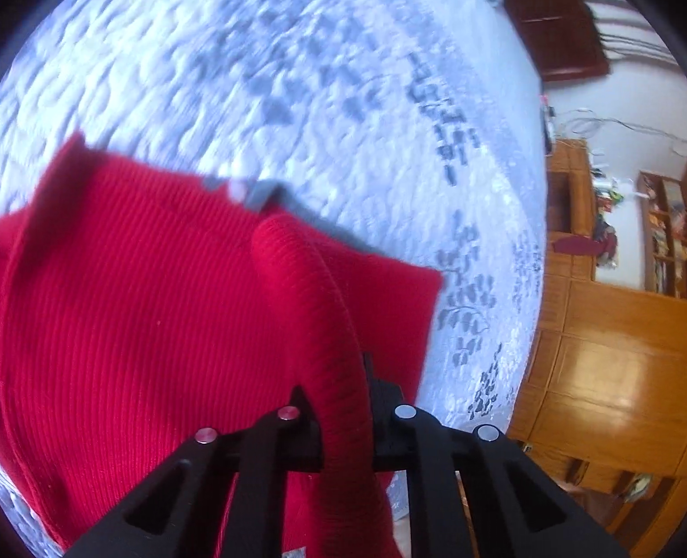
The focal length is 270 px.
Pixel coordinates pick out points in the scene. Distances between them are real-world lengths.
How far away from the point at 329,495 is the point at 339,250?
128mm

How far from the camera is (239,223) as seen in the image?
0.12 m

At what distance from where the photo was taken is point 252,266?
0.13 m

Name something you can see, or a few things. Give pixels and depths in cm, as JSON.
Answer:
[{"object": "red garment", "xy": [126, 322], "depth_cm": 8.7}, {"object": "bedspread", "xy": [258, 80], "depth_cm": 13.4}]

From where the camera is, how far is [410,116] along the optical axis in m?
0.25

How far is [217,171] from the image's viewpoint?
4.96 inches

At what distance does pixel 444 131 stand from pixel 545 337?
1.68m

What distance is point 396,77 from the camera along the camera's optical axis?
0.23m

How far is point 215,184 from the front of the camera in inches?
4.53

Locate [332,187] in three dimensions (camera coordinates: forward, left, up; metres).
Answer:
(0.185, 0.008, 0.065)

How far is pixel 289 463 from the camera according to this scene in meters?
0.07

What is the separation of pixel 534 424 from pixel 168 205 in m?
1.97

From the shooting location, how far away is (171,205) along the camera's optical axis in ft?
0.33

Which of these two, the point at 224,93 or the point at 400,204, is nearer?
the point at 224,93

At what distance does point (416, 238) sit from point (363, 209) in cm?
8.2

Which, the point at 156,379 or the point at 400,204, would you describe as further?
the point at 400,204

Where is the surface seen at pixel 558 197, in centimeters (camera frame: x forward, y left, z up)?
(158.0, -172.2, 68.0)

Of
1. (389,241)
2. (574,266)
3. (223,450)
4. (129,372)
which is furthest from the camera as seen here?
(574,266)
